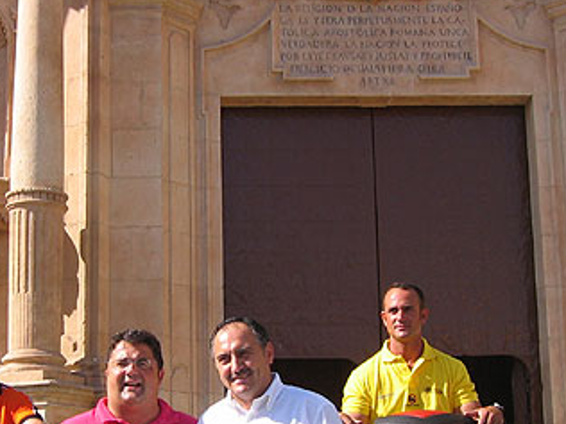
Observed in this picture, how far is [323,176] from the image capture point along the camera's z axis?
1188 cm

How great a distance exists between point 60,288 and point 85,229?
2.48ft

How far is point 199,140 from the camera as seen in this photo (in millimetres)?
11384

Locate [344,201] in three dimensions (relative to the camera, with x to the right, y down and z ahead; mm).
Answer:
(661, -112, 11831)

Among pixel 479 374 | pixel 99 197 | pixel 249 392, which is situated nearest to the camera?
pixel 249 392

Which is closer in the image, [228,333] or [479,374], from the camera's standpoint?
[228,333]

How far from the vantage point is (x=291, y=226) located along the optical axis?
11.7m

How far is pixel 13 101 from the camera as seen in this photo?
10.7 metres

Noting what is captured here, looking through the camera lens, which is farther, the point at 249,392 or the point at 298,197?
the point at 298,197

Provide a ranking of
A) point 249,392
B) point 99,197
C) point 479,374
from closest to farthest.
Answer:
point 249,392 < point 99,197 < point 479,374

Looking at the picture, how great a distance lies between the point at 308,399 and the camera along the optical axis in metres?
4.11

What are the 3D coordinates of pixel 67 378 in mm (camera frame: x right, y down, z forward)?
(-1930, 1490, 9540)

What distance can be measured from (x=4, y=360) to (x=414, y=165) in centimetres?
500

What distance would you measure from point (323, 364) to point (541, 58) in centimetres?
429

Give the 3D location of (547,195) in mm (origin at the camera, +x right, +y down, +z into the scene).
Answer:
(2725, -158, 11549)

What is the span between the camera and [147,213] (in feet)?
35.1

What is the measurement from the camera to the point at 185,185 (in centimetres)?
1111

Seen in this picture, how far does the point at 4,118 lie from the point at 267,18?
2.99 m

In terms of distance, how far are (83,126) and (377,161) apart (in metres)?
3.26

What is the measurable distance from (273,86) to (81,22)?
2136 millimetres

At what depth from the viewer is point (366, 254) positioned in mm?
11690

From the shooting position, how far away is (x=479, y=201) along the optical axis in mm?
11940

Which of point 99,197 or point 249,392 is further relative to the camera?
point 99,197
